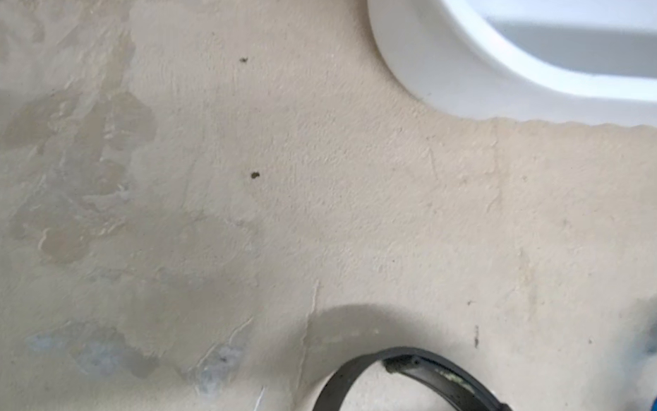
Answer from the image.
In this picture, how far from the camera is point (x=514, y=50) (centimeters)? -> ~11.7 cm.
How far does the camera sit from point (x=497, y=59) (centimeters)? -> ~11.7 cm.
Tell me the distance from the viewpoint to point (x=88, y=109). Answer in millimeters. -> ~157 mm.
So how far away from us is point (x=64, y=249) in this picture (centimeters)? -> ~15.0 cm.
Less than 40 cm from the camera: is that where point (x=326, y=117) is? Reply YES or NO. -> YES.
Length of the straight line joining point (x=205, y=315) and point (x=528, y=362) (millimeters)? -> ~124 mm.
